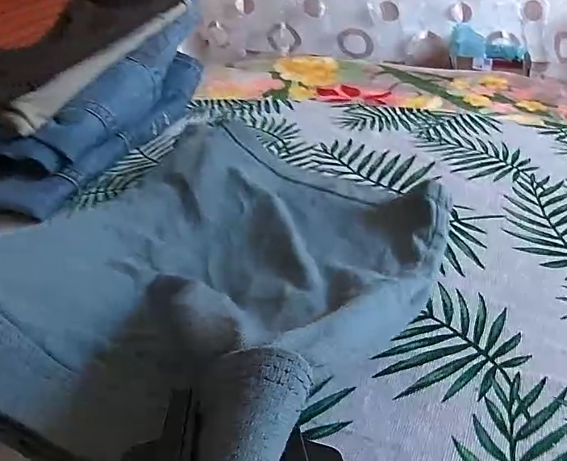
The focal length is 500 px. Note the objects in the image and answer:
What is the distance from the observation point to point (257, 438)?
88mm

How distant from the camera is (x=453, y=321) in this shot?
29.3 centimetres

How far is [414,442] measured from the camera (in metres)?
0.23

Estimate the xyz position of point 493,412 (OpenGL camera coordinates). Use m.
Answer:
(0.114, -0.093, -0.236)

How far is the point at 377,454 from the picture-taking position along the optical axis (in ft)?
0.73

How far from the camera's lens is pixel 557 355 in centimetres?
26.2

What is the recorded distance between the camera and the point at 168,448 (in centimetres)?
8.5

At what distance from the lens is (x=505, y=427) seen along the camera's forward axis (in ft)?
0.75

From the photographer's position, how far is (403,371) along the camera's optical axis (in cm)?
26.5

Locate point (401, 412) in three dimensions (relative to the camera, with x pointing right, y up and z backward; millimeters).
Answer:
(63, -93, -243)

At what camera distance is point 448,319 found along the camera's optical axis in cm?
29.4
